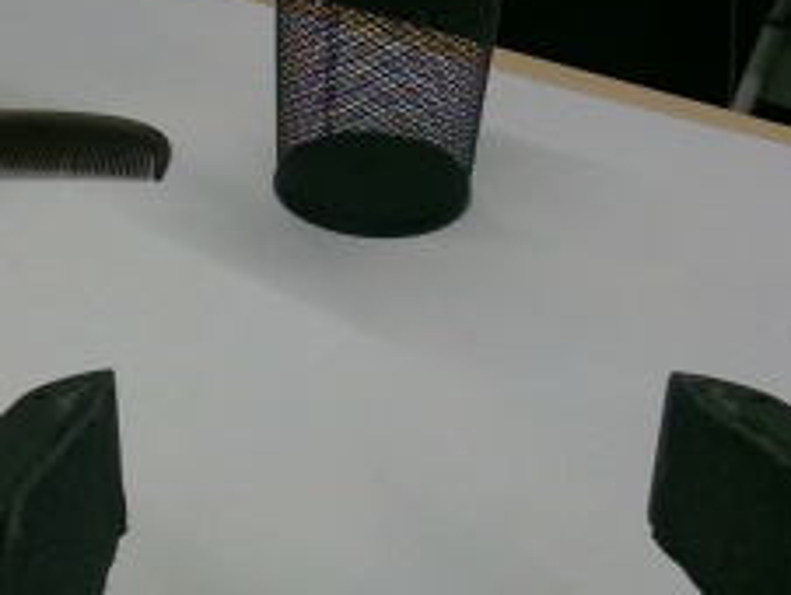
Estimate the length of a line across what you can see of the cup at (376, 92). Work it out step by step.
Real size ≈ 7.5 cm
Edges: (279, 91), (486, 95)
Apparent size = √((486 − 279)² + (95 − 91)²) = 207 px
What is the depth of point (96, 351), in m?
0.236
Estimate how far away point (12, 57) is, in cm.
41.8
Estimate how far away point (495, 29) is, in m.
0.266
